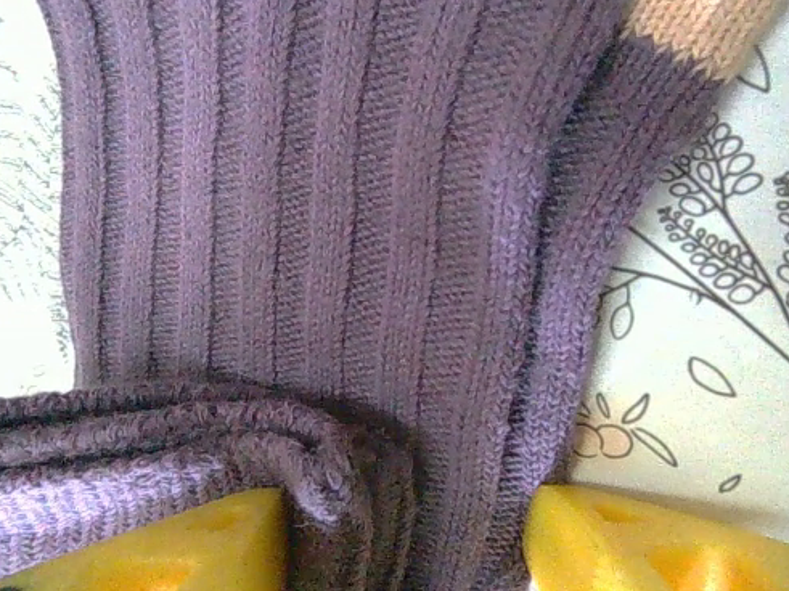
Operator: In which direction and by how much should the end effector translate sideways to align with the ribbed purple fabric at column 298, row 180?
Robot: Left 1.7 centimetres.
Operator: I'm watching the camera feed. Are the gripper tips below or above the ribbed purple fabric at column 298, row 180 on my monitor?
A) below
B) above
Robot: A
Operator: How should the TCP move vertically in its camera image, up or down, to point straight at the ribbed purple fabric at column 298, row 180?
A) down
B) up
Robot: B
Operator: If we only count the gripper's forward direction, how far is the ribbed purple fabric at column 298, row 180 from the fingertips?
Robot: 1.6 centimetres.
